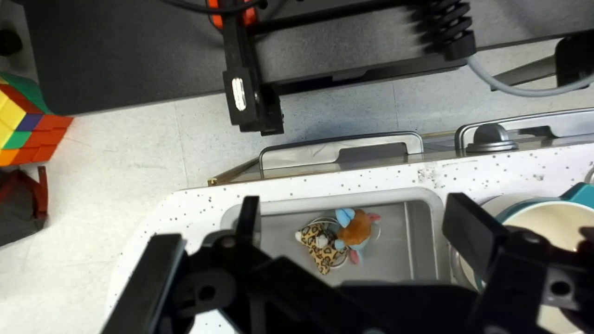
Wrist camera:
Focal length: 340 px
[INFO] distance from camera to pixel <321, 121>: 0.971m
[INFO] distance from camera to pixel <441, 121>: 0.937m
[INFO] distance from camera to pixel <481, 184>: 0.378m
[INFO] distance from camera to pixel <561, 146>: 0.369m
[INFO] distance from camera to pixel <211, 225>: 0.420m
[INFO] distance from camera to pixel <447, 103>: 0.930m
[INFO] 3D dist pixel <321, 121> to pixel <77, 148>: 0.798m
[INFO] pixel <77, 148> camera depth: 1.110m
